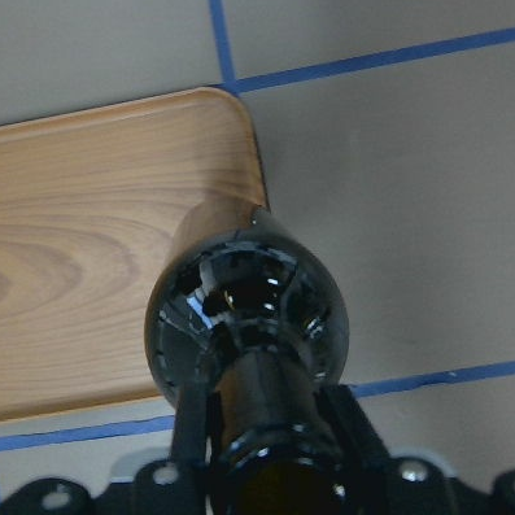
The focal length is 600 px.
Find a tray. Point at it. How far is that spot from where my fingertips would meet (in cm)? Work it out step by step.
Where the fingertips would meet: pixel (265, 421), depth ≈ 16.0 cm
Tray: pixel (21, 239), depth ≈ 46.2 cm
Forward = object depth - fingertip depth = 46.2 - 16.0 = 30.2 cm
Right of the fingertips ≈ -16.6 cm
Down from the fingertips ≈ -3.0 cm
Straight-line distance = sqrt(forward^2 + right^2 + down^2) = sqrt(30.2^2 + (-16.6)^2 + (-3.0)^2) = 34.6 cm
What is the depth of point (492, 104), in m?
0.438
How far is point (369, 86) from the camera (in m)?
0.444
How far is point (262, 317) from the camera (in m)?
0.187
